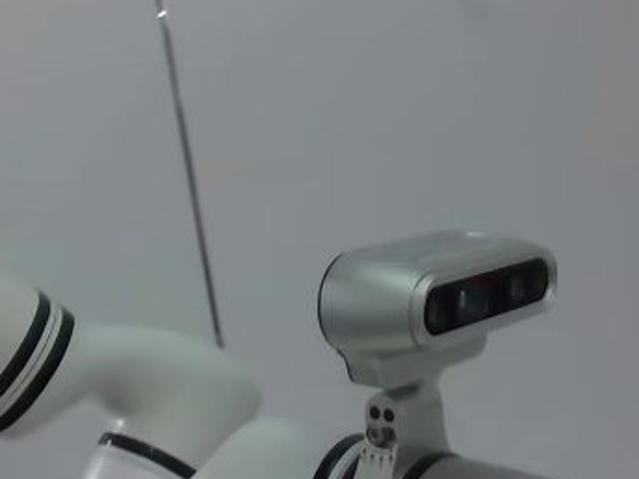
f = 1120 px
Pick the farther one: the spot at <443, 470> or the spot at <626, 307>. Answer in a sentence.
It's the spot at <626, 307>.
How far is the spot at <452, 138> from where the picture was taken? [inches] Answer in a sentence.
That's 33.9 inches.
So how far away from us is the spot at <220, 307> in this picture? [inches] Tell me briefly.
Somewhere near 32.5 inches.
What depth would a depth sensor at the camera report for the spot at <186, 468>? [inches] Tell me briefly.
18.5 inches or so.
